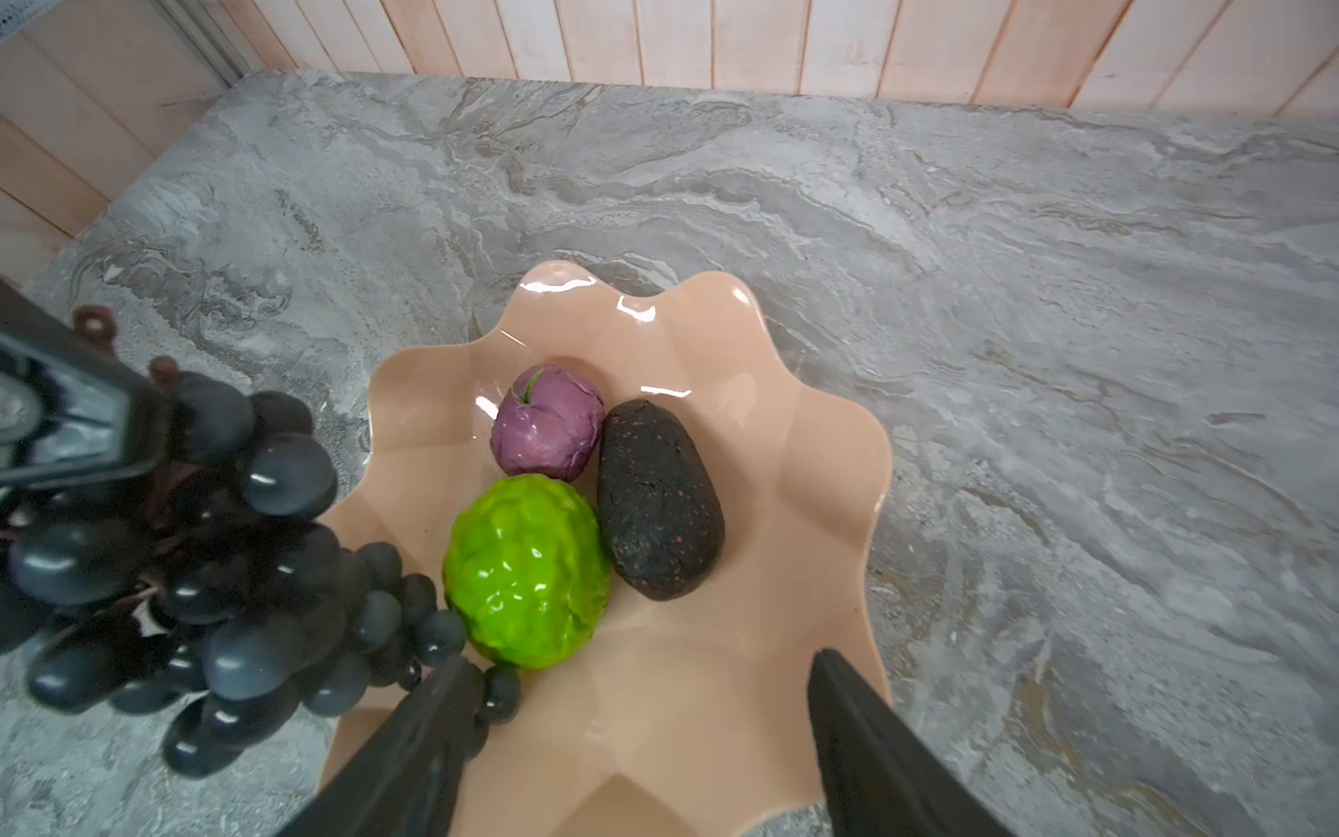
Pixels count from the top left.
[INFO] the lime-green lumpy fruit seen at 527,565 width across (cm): 6.1
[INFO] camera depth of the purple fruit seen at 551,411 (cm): 21.8
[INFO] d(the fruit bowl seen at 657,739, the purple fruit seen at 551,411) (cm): 13.4
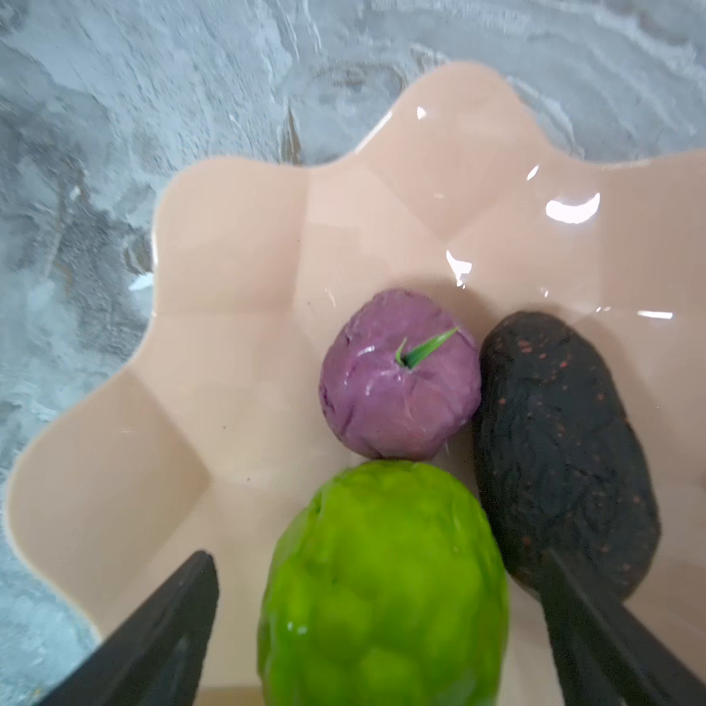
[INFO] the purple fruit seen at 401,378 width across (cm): 5.3
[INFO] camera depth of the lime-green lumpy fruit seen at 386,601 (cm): 8.6
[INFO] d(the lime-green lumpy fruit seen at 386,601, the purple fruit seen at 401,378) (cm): 5.4
